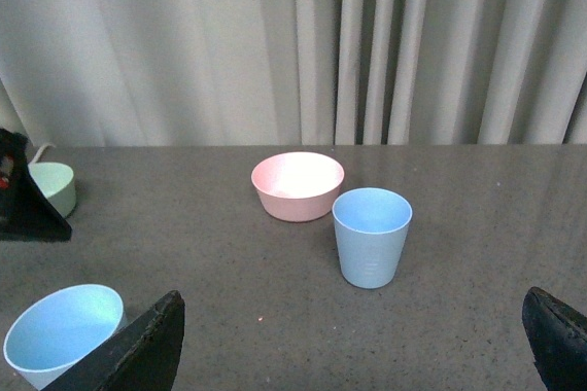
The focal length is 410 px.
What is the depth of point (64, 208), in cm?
53.8
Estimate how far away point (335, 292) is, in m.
0.42
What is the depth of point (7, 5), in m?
0.60
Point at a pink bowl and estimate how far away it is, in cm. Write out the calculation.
Location: (297, 182)
Edges: (254, 187), (341, 187)
Apparent size = 341 - 254 = 87 px
True size ≈ 11.6 cm
Depth = focal length × true size / apparent size = 410 × 11.6 / 87 = 54.7 cm
